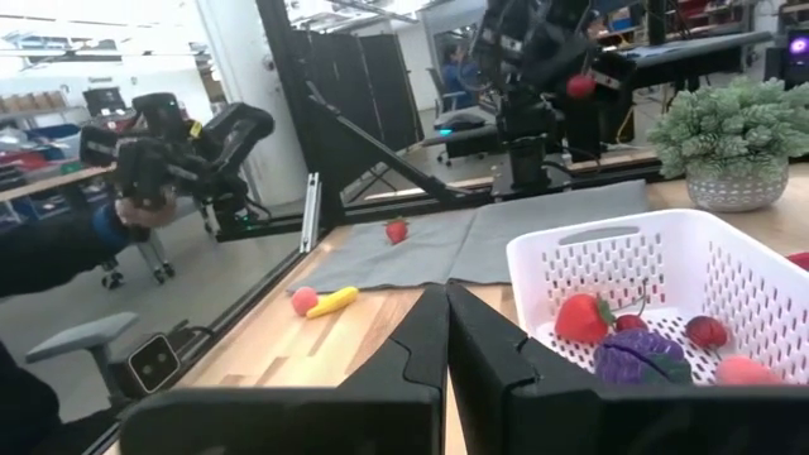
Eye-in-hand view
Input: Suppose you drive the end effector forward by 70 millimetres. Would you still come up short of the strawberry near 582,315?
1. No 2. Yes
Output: 2.
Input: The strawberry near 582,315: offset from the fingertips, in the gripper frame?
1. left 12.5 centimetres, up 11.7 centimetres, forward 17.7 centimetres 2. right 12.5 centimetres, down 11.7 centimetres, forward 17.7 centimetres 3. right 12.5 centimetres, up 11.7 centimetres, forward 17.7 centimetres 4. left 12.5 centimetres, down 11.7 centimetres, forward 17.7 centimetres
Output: 2.
